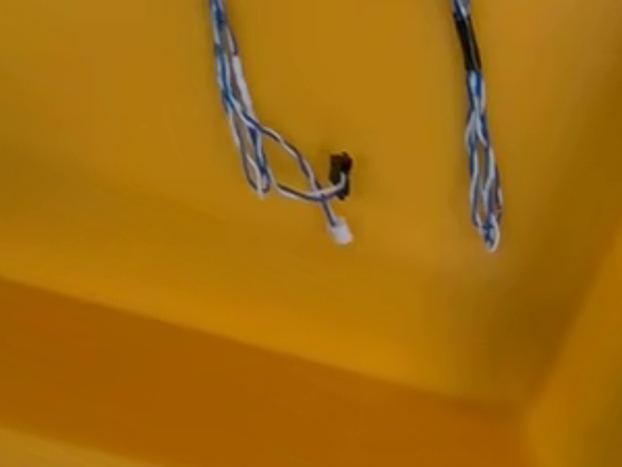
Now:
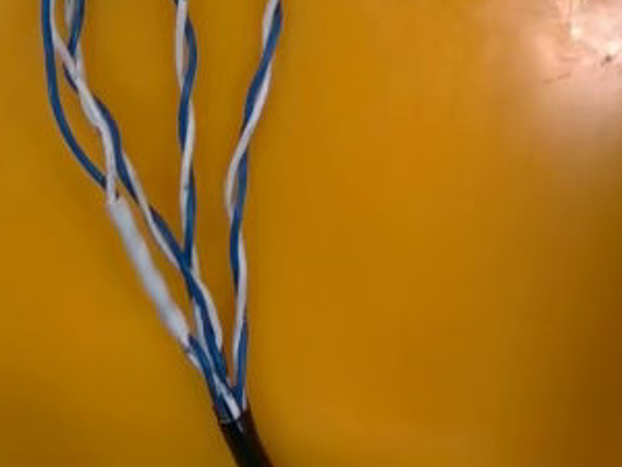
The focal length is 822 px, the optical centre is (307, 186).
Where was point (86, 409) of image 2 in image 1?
[392, 10]
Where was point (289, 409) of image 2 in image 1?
[487, 19]
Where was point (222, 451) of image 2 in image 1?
[453, 37]
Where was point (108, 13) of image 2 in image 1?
out of view
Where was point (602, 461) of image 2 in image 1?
out of view
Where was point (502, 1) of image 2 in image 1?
out of view
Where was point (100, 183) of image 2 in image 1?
out of view
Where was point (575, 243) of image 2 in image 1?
out of view
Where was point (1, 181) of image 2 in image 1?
out of view
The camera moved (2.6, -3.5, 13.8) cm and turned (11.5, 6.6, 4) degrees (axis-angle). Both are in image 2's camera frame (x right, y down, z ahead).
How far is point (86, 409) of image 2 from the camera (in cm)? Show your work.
Same point in image 1: (392, 10)
Lens distortion: small
Corrected for the turn = (392, 10) rotated by (-11.5, -6.6, -4) degrees = (289, 176)
Disparity in y = 176 - 409 = -233 px
Pixels from centre = 176 - 186 = -10 px
Depth = (focal length * move down - pixels from centre * move ahead) / disparity = (822 * (-3.5) - (-10) * 13.8) / (-233) = (-2877 - (-138)) / (-233) = -2739 / (-233) = 11.8 cm
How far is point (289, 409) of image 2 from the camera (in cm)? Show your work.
Same point in image 1: (487, 19)
Lens distortion: small
Corrected for the turn = (487, 19) rotated by (-11.5, -6.6, -4) degrees = (381, 179)
Disparity in y = 179 - 409 = -230 px
Pixels from centre = 179 - 186 = -7 px
Depth = (focal length * move down - pixels from centre * move ahead) / disparity = (822 * (-3.5) - (-7) * 13.8) / (-230) = (-2877 - (-96.6)) / (-230) = -2780.4 / (-230) = 12.1 cm
